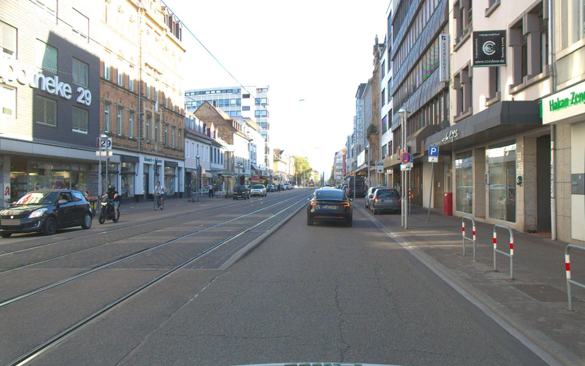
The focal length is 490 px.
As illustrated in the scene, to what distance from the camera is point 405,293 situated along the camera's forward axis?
24.3 ft

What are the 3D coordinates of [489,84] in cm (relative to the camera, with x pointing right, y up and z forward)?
(769, 364, 1965)

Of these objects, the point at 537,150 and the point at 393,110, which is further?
the point at 393,110

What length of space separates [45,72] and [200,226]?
56.5ft

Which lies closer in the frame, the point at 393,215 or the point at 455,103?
the point at 455,103

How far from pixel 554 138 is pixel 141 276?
11538 millimetres

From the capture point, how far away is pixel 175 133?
53.7 meters

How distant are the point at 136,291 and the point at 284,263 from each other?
3585 millimetres

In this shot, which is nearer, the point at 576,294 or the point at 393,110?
the point at 576,294

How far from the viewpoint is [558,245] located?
12.7 m

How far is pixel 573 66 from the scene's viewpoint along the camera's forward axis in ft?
42.5

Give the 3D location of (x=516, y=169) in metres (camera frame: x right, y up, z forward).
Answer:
(7.39, 0.33, 16.59)

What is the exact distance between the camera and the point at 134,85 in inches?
1676

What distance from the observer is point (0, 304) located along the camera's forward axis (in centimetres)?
646

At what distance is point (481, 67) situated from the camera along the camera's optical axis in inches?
702

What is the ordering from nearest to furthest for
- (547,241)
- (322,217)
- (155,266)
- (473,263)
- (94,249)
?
(155,266) < (473,263) < (94,249) < (547,241) < (322,217)

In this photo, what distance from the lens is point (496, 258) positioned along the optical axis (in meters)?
10.9

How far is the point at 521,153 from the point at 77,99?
27623 millimetres

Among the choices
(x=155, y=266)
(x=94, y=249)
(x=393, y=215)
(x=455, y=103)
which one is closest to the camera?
(x=155, y=266)

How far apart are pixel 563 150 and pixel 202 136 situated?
55915mm

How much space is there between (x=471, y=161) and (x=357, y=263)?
42.1 feet

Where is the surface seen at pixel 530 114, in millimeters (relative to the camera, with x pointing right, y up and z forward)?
(6617, 1765, 13932)

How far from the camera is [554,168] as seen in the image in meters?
13.7
